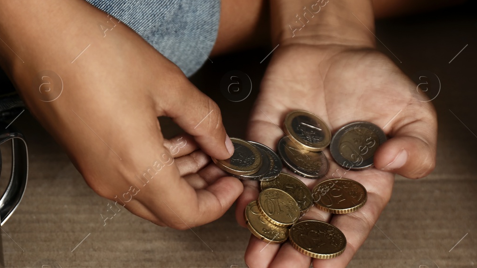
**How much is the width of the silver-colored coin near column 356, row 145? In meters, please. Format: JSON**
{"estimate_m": 0.023}

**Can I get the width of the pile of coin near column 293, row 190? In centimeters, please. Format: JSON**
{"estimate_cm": 6.1}

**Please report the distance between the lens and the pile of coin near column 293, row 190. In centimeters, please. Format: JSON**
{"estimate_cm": 36.7}

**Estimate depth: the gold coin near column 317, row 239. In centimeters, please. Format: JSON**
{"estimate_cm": 34.1}

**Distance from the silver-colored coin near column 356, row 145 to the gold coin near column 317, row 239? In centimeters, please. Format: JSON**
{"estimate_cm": 5.9}

